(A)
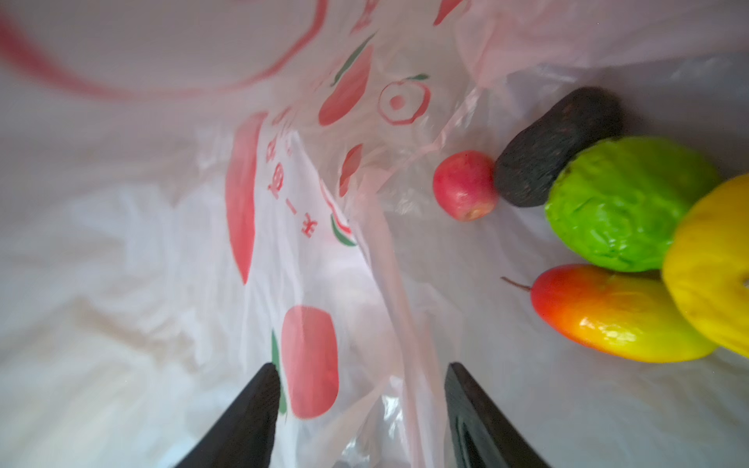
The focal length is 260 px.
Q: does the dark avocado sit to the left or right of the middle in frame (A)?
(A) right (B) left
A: (A) right
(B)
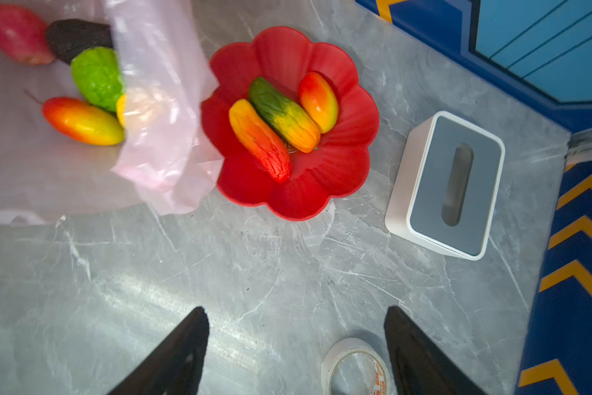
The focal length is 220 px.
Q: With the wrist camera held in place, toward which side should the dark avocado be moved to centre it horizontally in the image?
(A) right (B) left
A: (A) right
